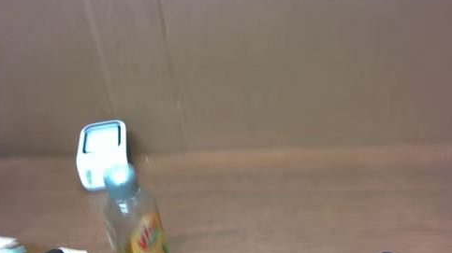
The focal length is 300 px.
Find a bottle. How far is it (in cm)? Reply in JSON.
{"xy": [135, 231], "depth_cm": 30.4}
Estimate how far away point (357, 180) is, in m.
0.521
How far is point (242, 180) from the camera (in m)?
0.554
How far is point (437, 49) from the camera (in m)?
0.529
